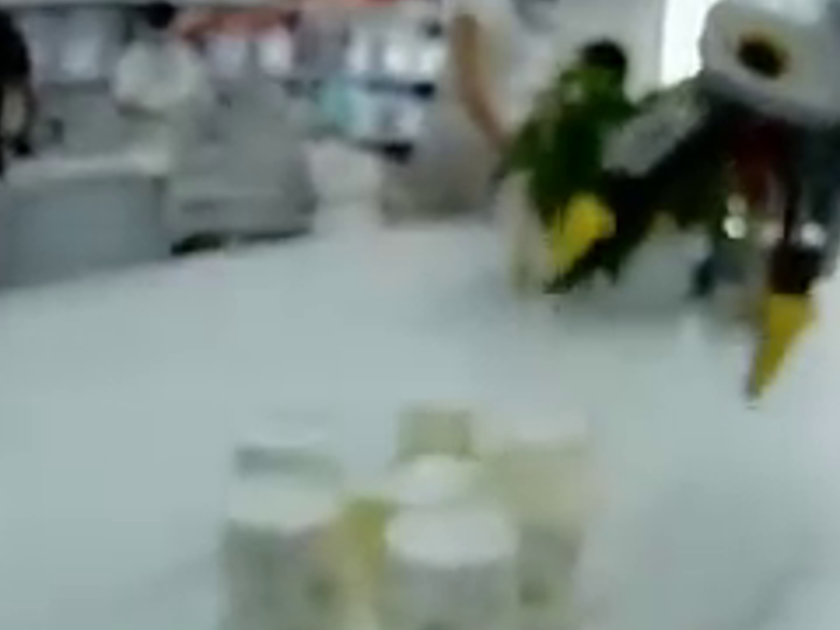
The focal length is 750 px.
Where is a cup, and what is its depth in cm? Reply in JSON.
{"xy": [449, 558], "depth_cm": 29.3}
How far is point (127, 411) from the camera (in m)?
0.615
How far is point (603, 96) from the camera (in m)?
0.837
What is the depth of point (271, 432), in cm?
40.0
